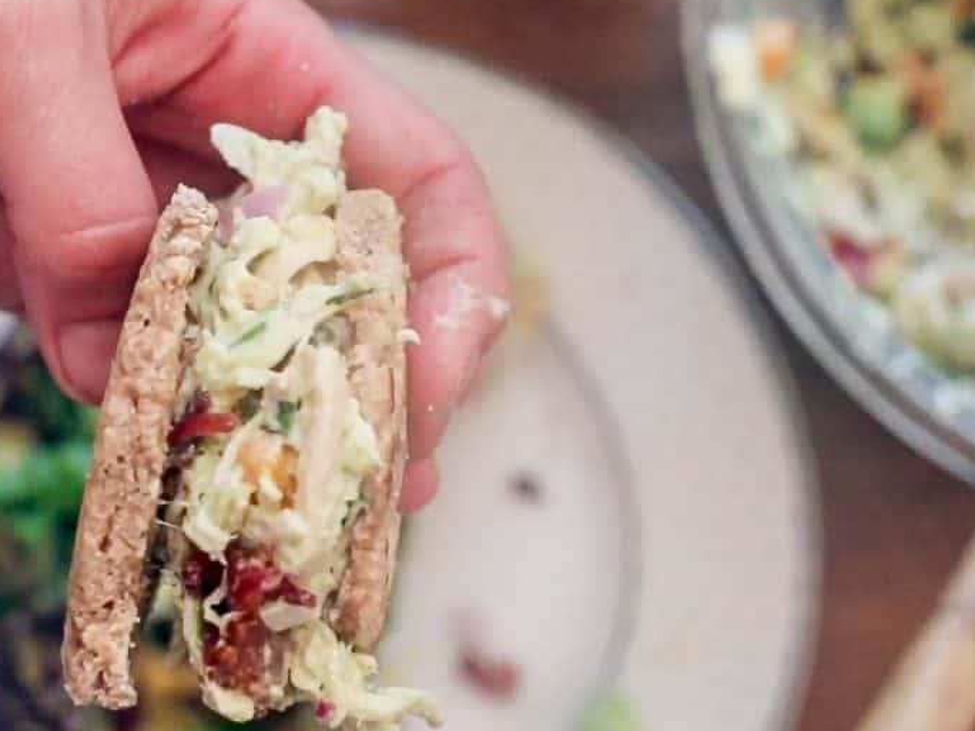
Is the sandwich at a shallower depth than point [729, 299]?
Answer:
yes
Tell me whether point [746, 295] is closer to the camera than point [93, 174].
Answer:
no
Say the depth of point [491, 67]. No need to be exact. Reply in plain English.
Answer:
The camera sees point [491, 67] at a depth of 0.46 metres.
